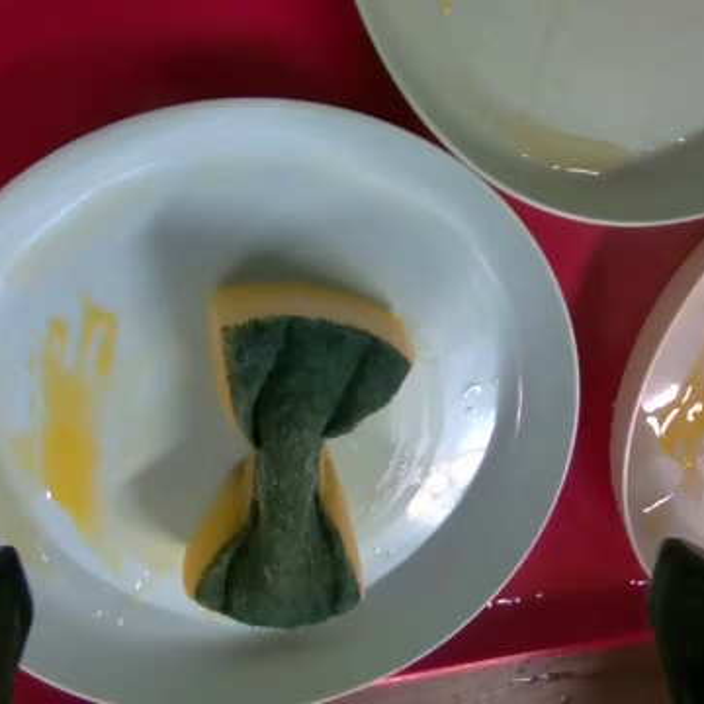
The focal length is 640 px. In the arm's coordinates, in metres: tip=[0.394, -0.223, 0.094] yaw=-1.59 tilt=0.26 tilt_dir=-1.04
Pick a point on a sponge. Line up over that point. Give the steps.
Sponge: pixel (313, 358)
Going straight down, the gripper lands at: (282, 405)
Error right in the image ≈ 0.008 m
Error up in the image ≈ 0.011 m
Image right, in the arm's axes = (cos(yaw), sin(yaw)) = (cos(-1.59), sin(-1.59)) = (-0.019, -1.000)
Image up, in the arm's axes = (-sin(yaw), cos(yaw)) = (1.000, -0.019)
Move = error right × image right + error up × image up = 0.008 × (-0.019, -1.000) + 0.011 × (1.000, -0.019) = (0.011, -0.008) m
Goal = tip + move = (0.394, -0.223) + (0.011, -0.008) = (0.405, -0.231) m
Length of the move = √(0.011² + (-0.008)²) = 0.014 m
Lined up before moving (within 0.02 m)? 0.014 < 0.02, so yes
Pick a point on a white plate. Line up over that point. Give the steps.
White plate: pixel (214, 194)
Going straight down, the gripper lands at: (282, 405)
Error right in the image ≈ -0.013 m
Error up in the image ≈ 0.048 m
Image right, in the arm's axes = (cos(yaw), sin(yaw)) = (cos(-1.59), sin(-1.59)) = (-0.019, -1.000)
Image up, in the arm's axes = (-sin(yaw), cos(yaw)) = (1.000, -0.019)
Move = error right × image right + error up × image up = -0.013 × (-0.019, -1.000) + 0.048 × (1.000, -0.019) = (0.048, 0.012) m
Goal = tip + move = (0.394, -0.223) + (0.048, 0.012) = (0.442, -0.211) m
Length of the move = √(0.048² + 0.012²) = 0.049 m
Lined up before moving (within 0.02 m)? 0.049 ≥ 0.02, so no
